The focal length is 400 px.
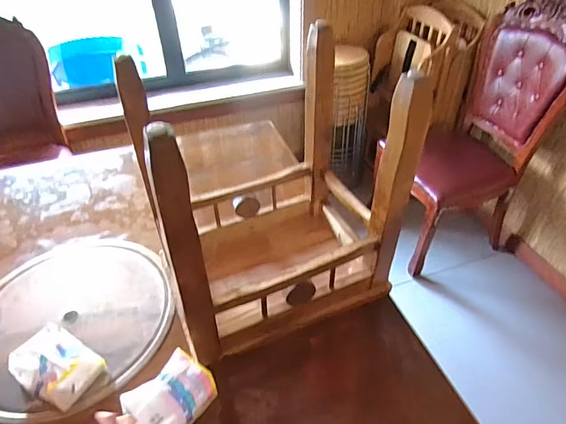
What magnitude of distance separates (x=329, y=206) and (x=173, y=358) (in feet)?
1.441

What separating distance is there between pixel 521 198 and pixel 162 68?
5.999 ft

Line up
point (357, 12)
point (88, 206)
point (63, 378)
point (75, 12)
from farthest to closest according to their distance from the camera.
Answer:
1. point (357, 12)
2. point (75, 12)
3. point (88, 206)
4. point (63, 378)

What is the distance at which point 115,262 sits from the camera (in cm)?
88.9

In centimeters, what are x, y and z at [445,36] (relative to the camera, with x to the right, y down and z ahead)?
(69.6, -75.0, 171.4)

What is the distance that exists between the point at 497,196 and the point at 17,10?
2.056 meters

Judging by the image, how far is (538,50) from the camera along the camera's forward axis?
1.430 m

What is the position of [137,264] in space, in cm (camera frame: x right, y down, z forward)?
(-31.8, 11.4, 87.6)

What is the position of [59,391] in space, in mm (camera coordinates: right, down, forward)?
(-346, 278, 619)

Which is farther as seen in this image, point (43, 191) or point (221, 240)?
point (43, 191)

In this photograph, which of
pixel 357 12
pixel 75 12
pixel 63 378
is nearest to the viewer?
pixel 63 378

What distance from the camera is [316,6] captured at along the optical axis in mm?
1932

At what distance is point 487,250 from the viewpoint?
1.848m

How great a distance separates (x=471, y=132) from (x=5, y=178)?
182.0cm

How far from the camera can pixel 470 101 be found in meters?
1.787

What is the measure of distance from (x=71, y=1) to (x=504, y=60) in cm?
179.3

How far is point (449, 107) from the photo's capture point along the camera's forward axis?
183.2cm

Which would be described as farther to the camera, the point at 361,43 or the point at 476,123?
the point at 361,43

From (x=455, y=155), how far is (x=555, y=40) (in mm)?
615

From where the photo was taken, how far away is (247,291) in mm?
614

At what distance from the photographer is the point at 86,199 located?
3.409 ft

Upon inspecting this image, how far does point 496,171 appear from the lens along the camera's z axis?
70.39 inches

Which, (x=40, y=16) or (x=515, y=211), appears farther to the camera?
(x=515, y=211)
